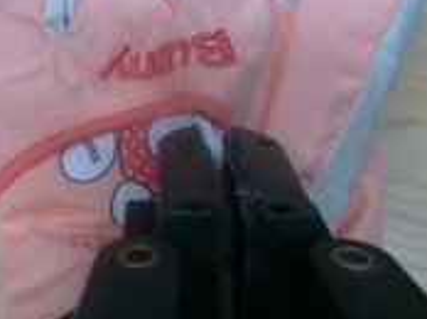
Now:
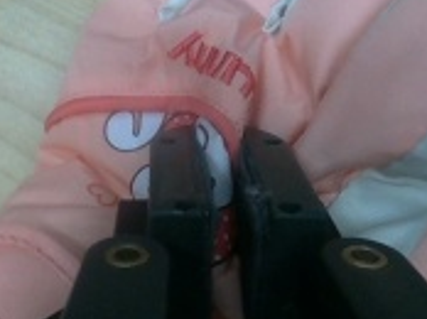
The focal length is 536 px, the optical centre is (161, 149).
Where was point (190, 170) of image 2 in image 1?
on the gripper
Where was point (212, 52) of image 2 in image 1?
moved
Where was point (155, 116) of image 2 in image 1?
moved
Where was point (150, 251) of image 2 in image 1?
on the gripper
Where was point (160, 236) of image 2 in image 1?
on the gripper
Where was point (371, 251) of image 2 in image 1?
on the gripper
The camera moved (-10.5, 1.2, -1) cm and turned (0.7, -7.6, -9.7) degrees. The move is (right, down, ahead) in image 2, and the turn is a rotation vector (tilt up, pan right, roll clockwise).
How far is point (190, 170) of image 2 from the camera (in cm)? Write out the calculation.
Match in image 1: it moves with the camera, so can't triangulate
Depth by eye ≈ 8.7 cm
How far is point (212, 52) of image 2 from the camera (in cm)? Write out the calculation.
Match in image 1: it moved, so can't triangulate
Depth by eye ≈ 10.7 cm
